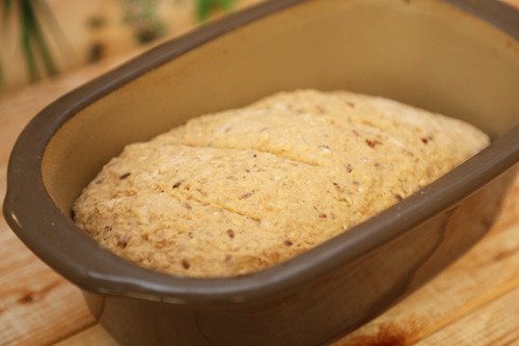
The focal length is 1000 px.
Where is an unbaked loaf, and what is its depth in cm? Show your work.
Pixel: (266, 181)
Edge pixels: (79, 224), (484, 134)
Apparent span = sqrt((484 - 79)**2 + (224 - 134)**2) = 415 px
Physical span ~ 21.5 cm
Distance from the camera = focal length * physical span / apparent span = 1000 * 21.5 / 415 = 51.8 cm
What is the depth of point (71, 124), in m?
0.531
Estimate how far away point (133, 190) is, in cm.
52.3
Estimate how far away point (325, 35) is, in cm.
62.8
